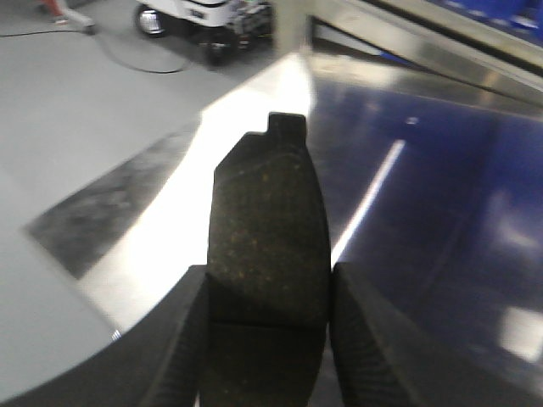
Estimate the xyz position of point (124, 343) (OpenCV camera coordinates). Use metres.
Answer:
(-0.027, 0.028, 0.077)

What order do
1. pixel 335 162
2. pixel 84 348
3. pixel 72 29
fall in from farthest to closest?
pixel 72 29, pixel 84 348, pixel 335 162

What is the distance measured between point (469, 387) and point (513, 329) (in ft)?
1.001

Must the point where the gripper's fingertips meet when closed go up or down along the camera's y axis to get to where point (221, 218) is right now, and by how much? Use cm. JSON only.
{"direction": "up", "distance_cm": 2.2}

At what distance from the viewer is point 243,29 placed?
2250 mm

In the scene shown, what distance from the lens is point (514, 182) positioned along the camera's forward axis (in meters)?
0.422

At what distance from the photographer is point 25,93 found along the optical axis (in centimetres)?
211.4

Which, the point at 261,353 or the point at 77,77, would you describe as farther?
the point at 77,77

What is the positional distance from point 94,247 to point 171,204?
82mm

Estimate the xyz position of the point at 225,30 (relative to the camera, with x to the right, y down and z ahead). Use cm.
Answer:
(-24.9, -85.2, 222.9)

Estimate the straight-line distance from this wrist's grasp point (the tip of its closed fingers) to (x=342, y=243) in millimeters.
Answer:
263

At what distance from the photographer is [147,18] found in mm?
2428

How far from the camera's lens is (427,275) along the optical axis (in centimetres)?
35.1

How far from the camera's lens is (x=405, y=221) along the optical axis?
39.1 centimetres

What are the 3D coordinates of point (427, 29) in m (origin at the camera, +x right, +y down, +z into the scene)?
(0.223, -0.232, 0.606)

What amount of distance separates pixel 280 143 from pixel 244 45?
235.7cm

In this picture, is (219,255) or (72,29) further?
(72,29)

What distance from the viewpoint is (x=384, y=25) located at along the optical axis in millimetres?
642

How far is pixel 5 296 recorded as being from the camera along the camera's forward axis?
1.279m

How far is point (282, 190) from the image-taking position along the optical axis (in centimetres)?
11.4

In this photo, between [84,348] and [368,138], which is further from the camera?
[84,348]

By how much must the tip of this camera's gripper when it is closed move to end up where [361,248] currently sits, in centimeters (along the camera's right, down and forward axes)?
(7.9, 2.1, 25.2)

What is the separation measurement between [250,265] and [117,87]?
2.226 meters

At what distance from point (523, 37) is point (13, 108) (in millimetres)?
2157

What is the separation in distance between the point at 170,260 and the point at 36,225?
154mm

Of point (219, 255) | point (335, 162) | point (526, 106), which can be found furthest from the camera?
point (526, 106)

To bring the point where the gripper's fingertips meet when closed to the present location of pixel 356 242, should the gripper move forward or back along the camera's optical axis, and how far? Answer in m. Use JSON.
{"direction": "forward", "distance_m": 0.255}
